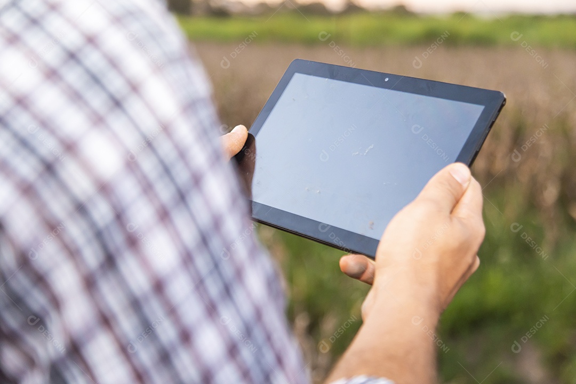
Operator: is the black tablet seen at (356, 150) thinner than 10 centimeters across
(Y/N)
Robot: N
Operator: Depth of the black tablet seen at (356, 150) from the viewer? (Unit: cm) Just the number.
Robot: 67.2
